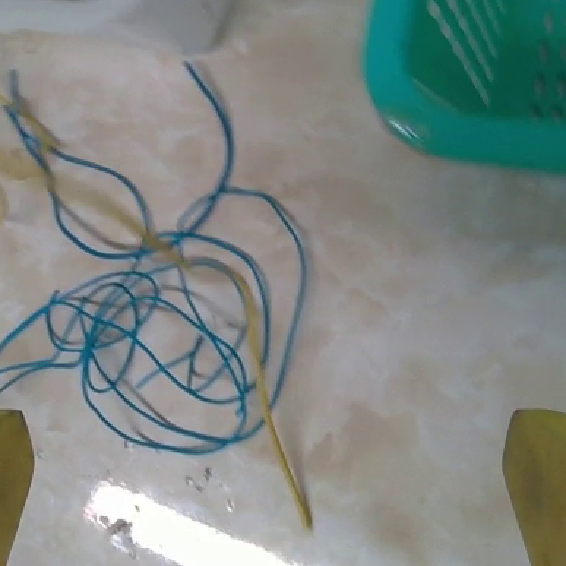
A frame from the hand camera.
Suppose the teal basket at 552,28 gets nudged to the left in the picture; would it end up more centred?
1) yes 2) no
Answer: 1)
If the robot turns its camera a little to the right, does the teal basket at 552,28 move toward the middle of the view?
1) yes 2) no
Answer: 1)
